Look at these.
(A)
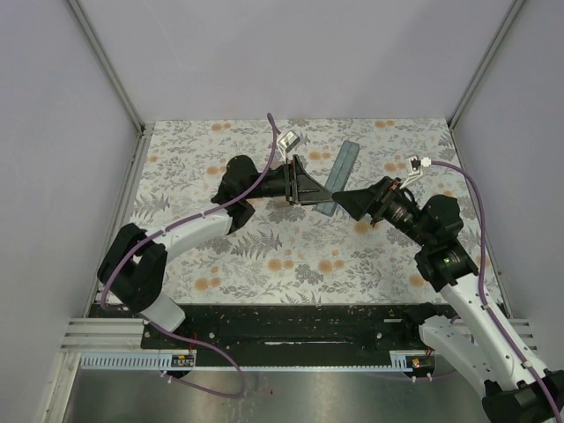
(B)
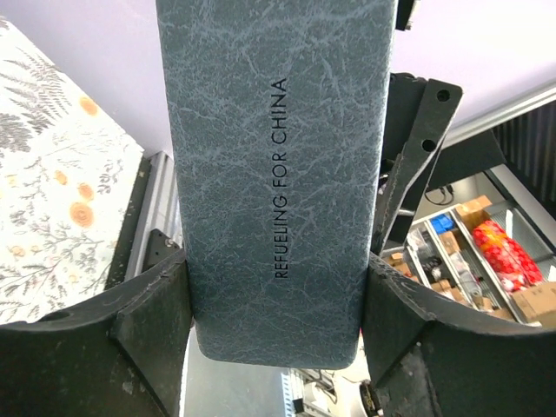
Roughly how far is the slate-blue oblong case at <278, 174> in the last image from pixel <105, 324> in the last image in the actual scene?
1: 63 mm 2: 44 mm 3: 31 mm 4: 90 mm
1
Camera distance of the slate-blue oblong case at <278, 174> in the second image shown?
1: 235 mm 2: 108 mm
2
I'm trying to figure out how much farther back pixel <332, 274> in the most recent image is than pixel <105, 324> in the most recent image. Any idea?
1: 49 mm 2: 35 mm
1
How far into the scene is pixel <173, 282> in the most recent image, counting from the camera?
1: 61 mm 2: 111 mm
2
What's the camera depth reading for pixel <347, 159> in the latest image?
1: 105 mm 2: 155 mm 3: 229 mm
1
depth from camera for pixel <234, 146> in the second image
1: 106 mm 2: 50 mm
1
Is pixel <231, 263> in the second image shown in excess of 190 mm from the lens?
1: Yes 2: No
2
